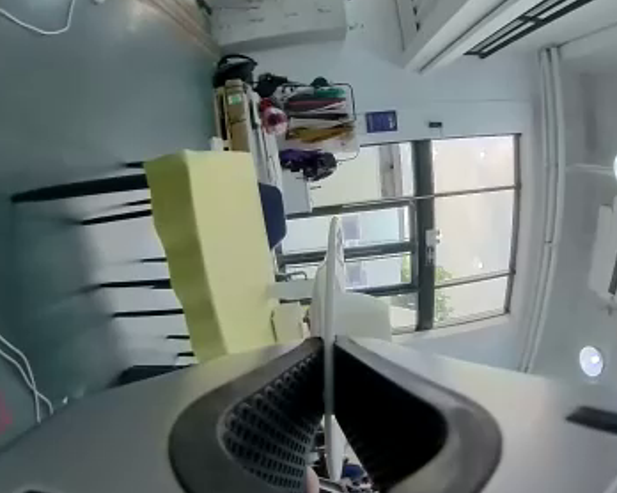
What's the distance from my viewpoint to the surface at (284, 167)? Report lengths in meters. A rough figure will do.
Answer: About 3.40 meters.
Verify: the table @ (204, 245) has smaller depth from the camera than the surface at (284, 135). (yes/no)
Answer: Yes.
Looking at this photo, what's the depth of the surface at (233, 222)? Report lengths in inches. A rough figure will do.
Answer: About 37 inches.
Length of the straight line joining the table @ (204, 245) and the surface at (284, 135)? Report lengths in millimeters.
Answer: About 3034 millimeters.
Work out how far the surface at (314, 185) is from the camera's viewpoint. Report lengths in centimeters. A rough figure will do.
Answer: About 403 centimeters.
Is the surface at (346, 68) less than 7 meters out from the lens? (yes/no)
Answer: Yes.
